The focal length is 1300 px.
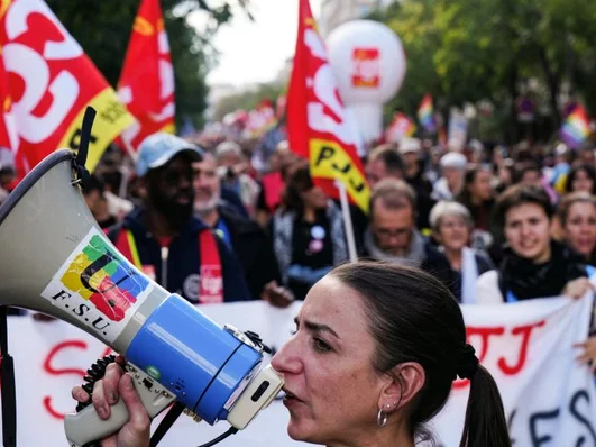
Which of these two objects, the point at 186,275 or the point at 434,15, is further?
the point at 434,15

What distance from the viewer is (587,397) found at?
17.7 feet

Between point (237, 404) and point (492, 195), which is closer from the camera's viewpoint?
point (237, 404)

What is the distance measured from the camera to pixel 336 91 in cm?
707

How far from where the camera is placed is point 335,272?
8.03ft

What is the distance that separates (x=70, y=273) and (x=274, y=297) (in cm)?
253

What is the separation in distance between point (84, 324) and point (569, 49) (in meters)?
32.1

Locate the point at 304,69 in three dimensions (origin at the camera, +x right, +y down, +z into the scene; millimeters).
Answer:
(37, -846, 7110)

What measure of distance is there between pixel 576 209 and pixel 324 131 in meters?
1.53

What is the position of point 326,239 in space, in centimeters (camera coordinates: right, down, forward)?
(16, 10, 757)

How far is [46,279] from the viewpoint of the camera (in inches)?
89.9

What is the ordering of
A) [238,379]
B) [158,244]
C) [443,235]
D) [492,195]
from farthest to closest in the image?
[492,195], [443,235], [158,244], [238,379]

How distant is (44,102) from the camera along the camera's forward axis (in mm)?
5698

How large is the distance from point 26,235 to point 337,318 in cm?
57

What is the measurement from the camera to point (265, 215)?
35.2ft

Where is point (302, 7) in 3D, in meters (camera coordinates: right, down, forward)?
(0.02, -1.18, 7.11)

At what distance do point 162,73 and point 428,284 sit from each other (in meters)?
6.00

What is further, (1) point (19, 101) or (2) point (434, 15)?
(2) point (434, 15)

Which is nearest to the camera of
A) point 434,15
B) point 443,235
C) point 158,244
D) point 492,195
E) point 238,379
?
point 238,379

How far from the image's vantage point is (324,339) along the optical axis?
7.68 ft

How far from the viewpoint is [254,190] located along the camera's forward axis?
14285 mm

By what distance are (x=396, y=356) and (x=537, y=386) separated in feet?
10.3

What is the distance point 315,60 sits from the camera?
7054 millimetres
